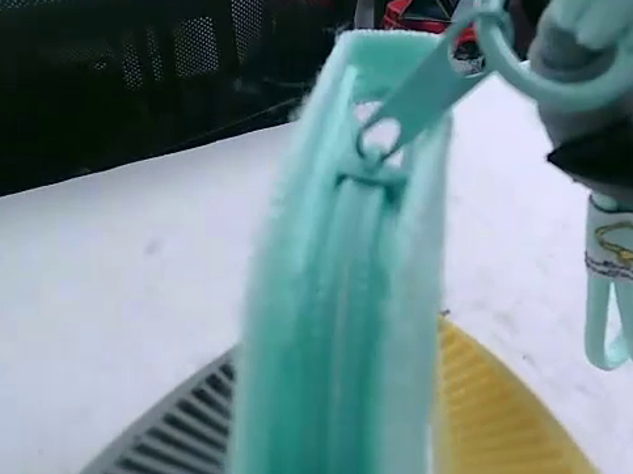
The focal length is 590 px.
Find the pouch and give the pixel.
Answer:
(332, 335)

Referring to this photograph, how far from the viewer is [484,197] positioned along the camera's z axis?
1.410ft

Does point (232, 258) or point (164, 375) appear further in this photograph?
point (232, 258)

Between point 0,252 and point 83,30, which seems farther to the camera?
point 83,30

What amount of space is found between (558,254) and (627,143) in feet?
1.015

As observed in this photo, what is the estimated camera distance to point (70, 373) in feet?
1.056

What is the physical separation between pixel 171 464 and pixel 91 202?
1.271 ft

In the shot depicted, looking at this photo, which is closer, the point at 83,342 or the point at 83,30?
the point at 83,342

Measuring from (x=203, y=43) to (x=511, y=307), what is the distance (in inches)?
15.14

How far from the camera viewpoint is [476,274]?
0.367 meters

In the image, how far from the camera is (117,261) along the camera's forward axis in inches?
15.35

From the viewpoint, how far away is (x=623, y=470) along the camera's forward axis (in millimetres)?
265

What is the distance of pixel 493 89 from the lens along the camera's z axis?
0.564 m

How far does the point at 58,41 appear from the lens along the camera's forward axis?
495 millimetres

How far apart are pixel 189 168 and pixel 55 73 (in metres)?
0.162

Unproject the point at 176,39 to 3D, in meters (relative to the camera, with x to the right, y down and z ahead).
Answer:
(-0.129, -0.182, 0.544)

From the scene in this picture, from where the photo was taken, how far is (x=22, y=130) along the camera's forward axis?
56.0 cm

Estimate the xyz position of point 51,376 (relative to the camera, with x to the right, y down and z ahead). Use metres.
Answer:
(-0.140, 0.074, 0.321)
